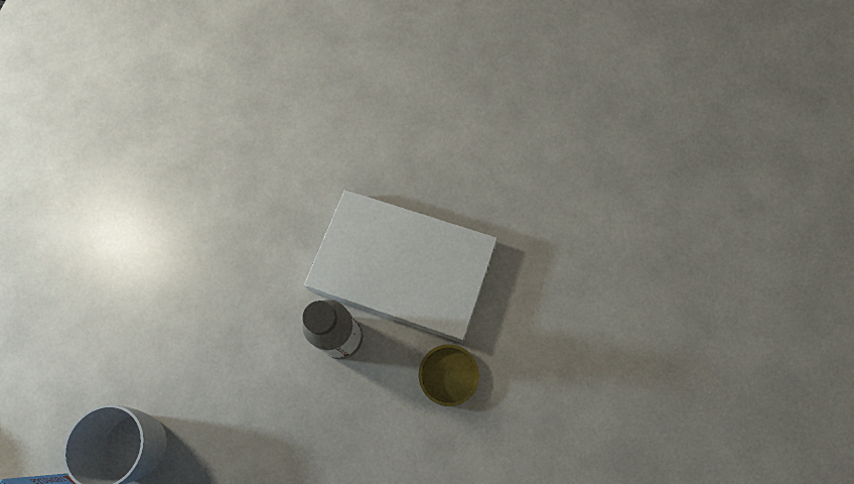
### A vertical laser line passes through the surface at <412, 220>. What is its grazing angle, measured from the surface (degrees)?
90

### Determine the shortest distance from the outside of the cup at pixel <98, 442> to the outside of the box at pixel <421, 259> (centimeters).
20

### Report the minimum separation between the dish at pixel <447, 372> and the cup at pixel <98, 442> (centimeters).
27

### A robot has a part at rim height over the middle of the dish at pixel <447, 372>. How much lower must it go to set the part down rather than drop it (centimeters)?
1

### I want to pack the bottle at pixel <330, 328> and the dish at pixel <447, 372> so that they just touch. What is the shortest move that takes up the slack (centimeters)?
7

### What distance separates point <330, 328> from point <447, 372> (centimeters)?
16

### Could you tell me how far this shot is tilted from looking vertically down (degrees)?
19

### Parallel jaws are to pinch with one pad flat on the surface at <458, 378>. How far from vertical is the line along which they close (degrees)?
0

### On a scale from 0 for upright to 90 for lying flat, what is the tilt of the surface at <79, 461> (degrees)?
3

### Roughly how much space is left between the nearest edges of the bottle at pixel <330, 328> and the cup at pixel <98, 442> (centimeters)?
18

